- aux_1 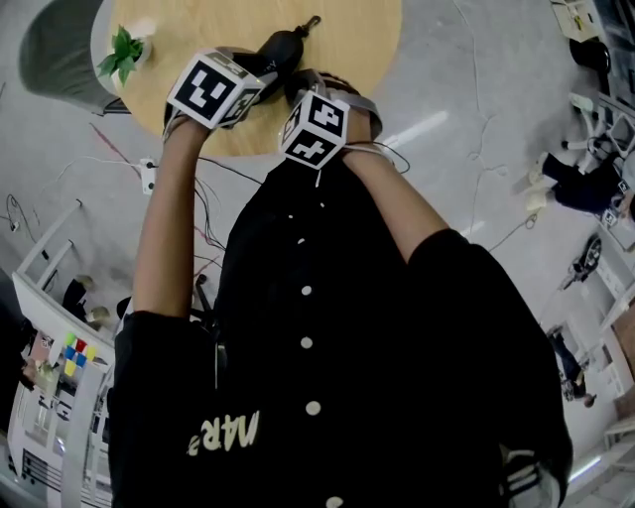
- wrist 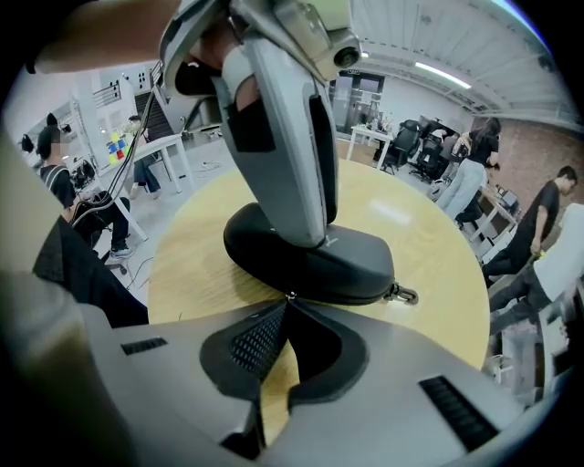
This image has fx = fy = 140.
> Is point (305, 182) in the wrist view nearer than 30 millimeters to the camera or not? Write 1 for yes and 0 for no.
0
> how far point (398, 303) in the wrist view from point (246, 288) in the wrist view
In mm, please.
Roughly 160 millimeters.
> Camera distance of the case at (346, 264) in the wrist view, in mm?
Roughly 94 millimeters.
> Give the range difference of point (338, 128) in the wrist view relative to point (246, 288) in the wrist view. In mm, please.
Just about 4138 millimeters.
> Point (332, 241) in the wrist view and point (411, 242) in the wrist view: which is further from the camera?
Point (411, 242) in the wrist view sits farther back.
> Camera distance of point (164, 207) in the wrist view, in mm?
1446 millimeters or so.
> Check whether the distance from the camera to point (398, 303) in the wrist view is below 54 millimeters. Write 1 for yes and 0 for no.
0
